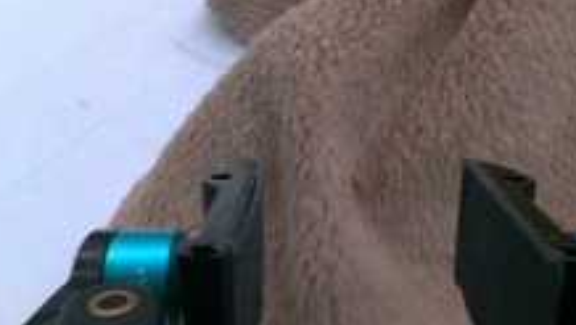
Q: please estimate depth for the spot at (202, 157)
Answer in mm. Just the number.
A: 126
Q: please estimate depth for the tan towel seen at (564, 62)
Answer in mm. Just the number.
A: 133
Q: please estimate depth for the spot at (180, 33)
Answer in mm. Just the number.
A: 227
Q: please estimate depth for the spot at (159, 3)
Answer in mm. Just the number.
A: 236
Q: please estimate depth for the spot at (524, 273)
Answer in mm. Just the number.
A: 76
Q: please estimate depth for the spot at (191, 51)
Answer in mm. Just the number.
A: 221
